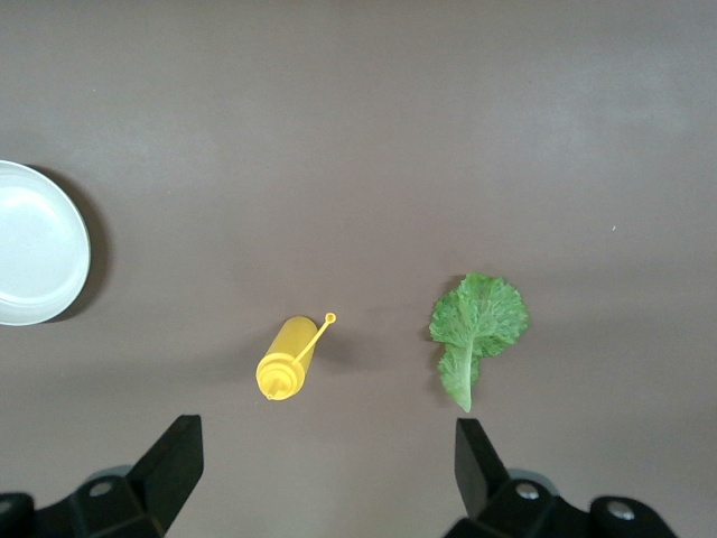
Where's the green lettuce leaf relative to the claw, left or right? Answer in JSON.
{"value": "right"}
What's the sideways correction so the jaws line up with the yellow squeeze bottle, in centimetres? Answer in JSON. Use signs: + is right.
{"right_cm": -6.2}
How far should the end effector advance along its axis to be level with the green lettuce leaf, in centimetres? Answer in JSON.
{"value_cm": 37.1}
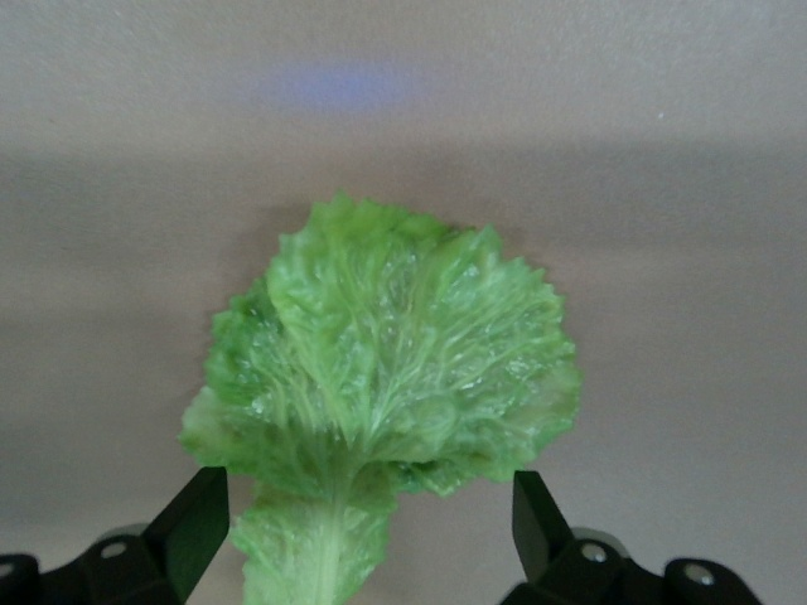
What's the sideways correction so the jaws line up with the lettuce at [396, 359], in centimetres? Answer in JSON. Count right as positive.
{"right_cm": 0.8}
